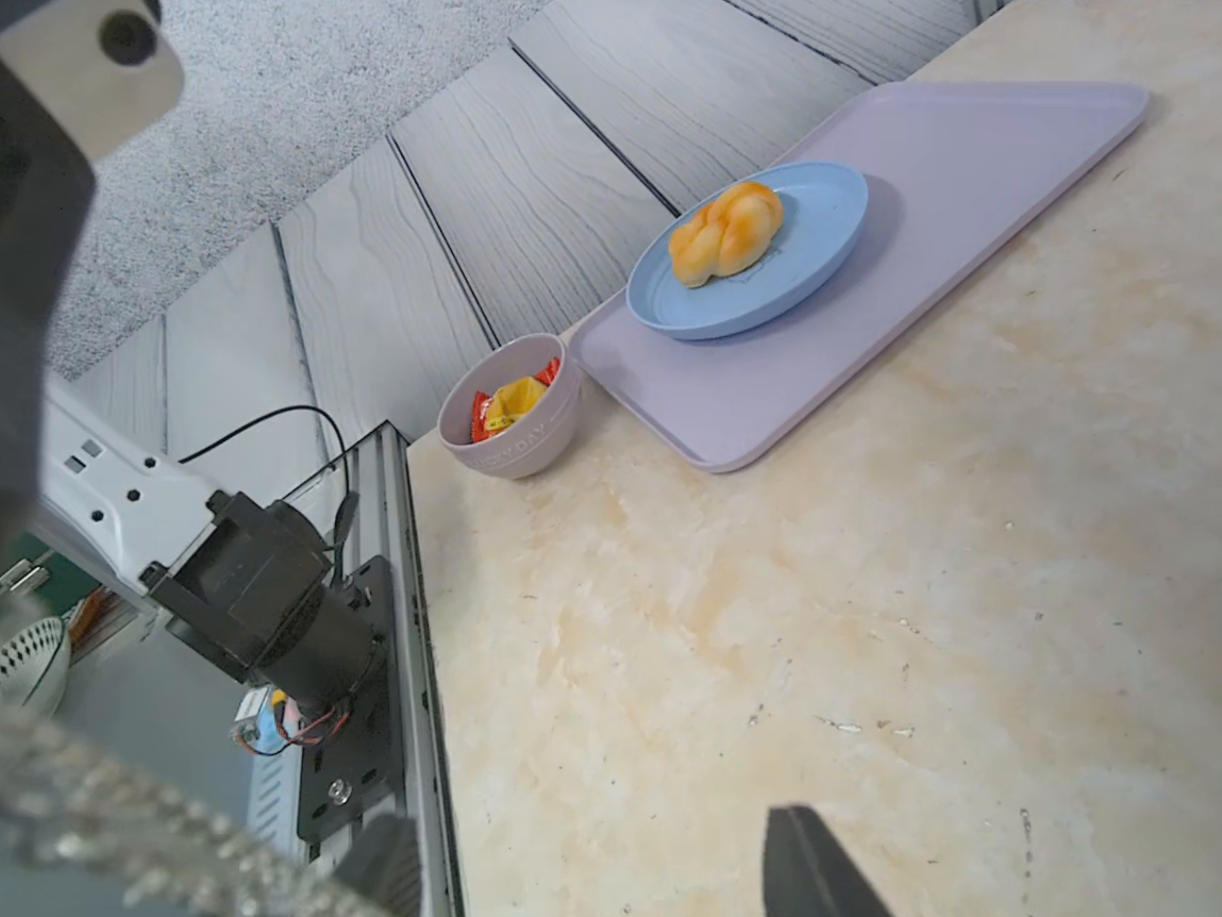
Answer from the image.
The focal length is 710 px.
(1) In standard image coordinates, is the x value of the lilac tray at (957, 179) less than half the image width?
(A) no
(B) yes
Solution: A
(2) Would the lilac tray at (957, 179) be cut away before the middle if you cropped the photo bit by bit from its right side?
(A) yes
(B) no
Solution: A
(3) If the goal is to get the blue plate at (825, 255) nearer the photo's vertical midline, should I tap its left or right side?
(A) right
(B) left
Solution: A
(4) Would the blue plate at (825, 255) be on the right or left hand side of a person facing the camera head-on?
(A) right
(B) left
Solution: B
